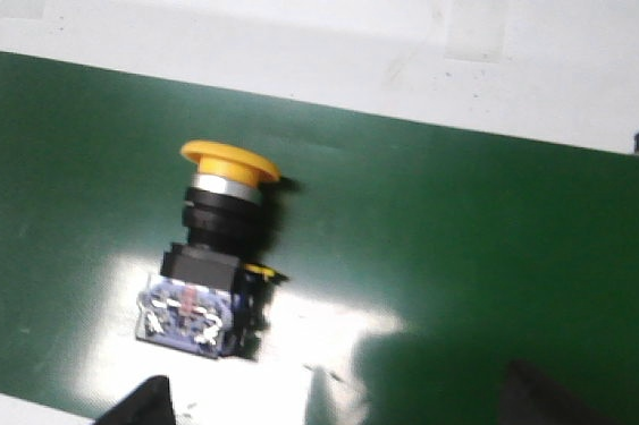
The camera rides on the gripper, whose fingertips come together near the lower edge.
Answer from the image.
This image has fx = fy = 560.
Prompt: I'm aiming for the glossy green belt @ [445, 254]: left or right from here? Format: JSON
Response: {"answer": "right"}

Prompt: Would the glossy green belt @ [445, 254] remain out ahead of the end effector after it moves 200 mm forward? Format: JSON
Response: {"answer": false}

